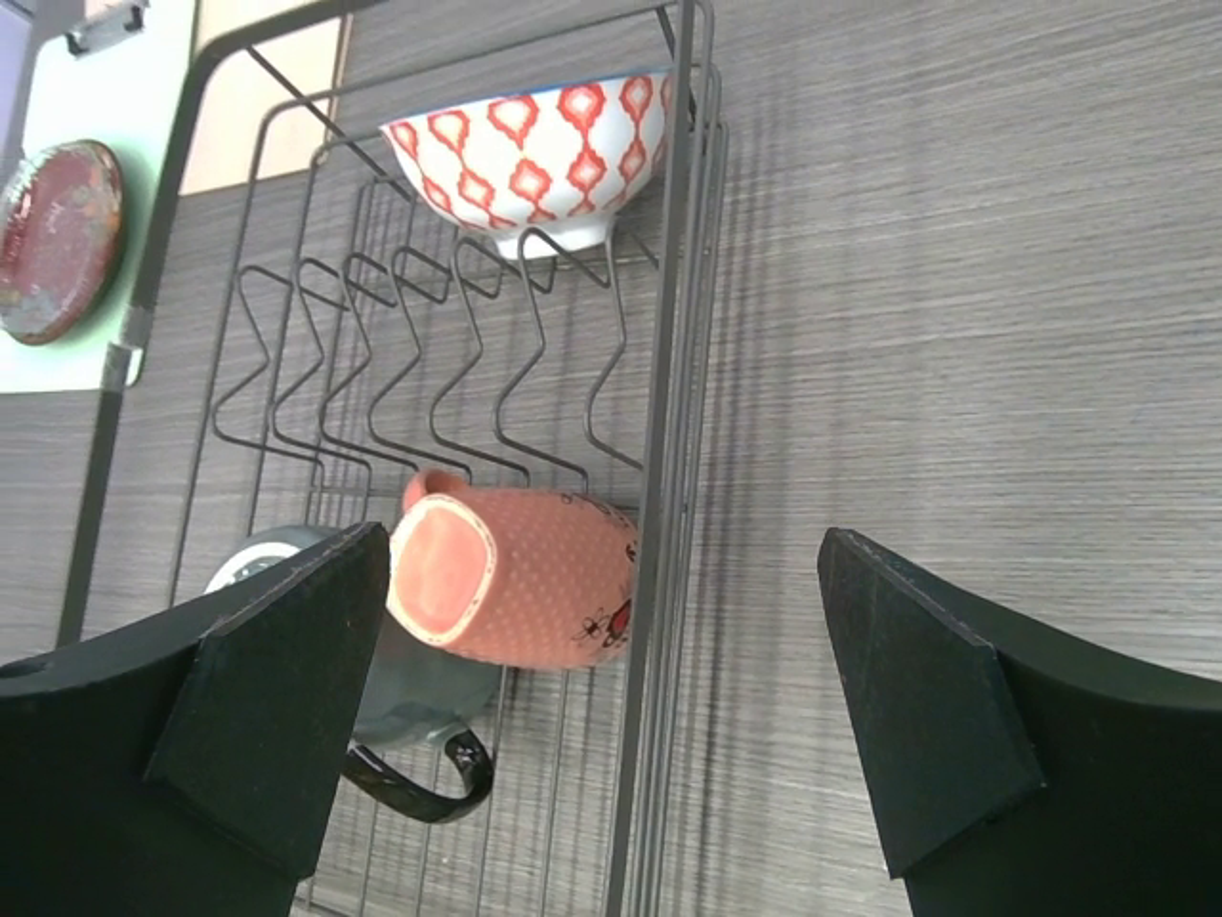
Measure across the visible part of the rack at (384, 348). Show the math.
True size ≈ 25.7 cm
Opposite edges: (100, 422), (697, 473)
Size in pixels = √((697 - 100)² + (473 - 422)²) = 599 px
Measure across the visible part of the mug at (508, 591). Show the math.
True size ≈ 5.6 cm
Opposite edges: (497, 661), (525, 490)
Size in pixels = √((525 - 497)² + (661 - 490)²) = 173 px
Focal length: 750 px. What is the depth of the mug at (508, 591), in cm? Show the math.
Distance = focal length × true size / size in pixels = 750 × 5.6 / 173 = 24.3 cm
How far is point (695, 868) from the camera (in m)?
0.29
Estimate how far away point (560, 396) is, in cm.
35.4
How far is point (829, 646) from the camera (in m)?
0.28
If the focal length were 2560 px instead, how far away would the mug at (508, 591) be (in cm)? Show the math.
Distance = focal length × true size / size in pixels = 2560 × 5.6 / 173 = 82.9 cm
